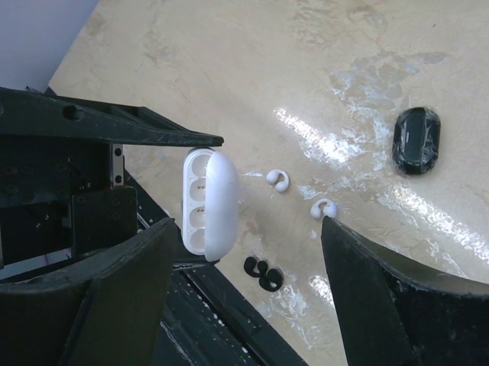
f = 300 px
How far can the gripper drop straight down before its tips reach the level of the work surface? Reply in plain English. I'd estimate 0.192 meters.
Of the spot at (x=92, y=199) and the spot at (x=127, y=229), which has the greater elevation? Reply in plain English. The spot at (x=92, y=199) is higher.
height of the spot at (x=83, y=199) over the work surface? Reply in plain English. Its height is 0.200 meters.
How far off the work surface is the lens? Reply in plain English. The camera is at 0.329 meters.
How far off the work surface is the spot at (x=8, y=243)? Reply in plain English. It's 0.229 meters up.
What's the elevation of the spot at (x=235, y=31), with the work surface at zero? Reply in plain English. Its height is 0.000 meters.
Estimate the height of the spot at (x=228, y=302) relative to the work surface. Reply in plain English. Its height is 0.000 meters.
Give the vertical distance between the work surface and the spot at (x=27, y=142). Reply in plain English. It's 0.238 meters up.
